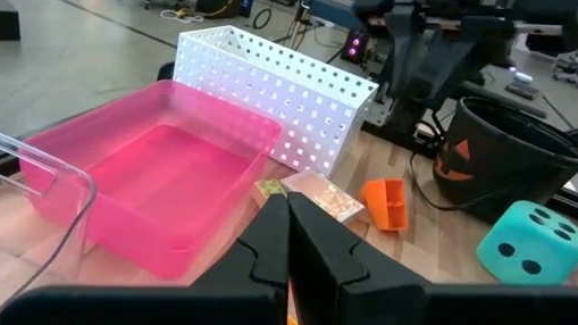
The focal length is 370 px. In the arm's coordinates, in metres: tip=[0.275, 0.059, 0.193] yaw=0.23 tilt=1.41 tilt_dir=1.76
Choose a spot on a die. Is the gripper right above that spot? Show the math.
Die: at (534, 247)
Where the gripper would land: below the image
Offset right in the image: about 0.343 m
Offset up in the image: about 0.207 m
Image right, in the arm's axes = (cos(yaw), sin(yaw)) = (cos(0.23), sin(0.23)) = (0.974, 0.228)
Image up, in the arm's axes = (-sin(yaw), cos(yaw)) = (-0.228, 0.974)
Move = offset right * image right + offset up * image up = 0.343 * (0.974, 0.228) + 0.207 * (-0.228, 0.974) = (0.287, 0.280) m
New position = tip + move = (0.275, 0.059) + (0.287, 0.280) = (0.562, 0.339) m
Length of the move = sqrt(0.287^2 + 0.280^2) = 0.401 m
Lined up (within 0.02 m)? 0.401 >= 0.02, so no
